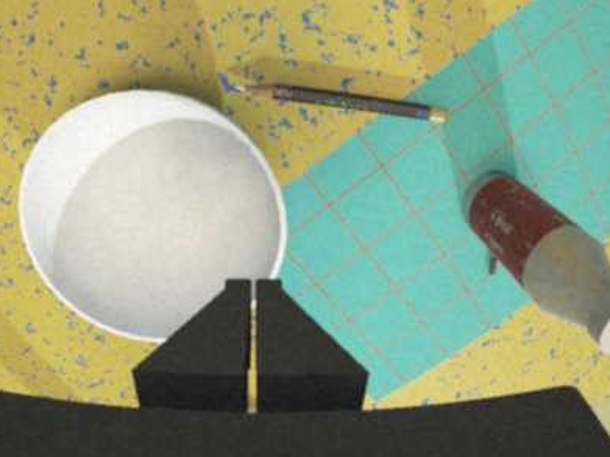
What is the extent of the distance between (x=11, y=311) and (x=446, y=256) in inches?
14.44

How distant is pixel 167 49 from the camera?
0.905 feet

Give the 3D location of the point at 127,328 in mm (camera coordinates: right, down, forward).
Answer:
(-114, 66, 287)

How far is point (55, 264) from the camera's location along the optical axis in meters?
0.273

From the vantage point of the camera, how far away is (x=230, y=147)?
0.287 meters

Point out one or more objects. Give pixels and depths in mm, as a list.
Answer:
- bottle (551, 259): 234 mm
- bowl (148, 211): 318 mm
- pencil (350, 102): 293 mm

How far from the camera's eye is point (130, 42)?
27.1cm

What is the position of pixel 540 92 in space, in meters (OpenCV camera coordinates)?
(0.176, -0.097, 0.312)

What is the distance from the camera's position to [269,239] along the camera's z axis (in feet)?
0.946

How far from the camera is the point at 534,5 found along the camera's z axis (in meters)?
0.283

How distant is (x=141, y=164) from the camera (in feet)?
0.993

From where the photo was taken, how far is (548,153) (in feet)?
1.093
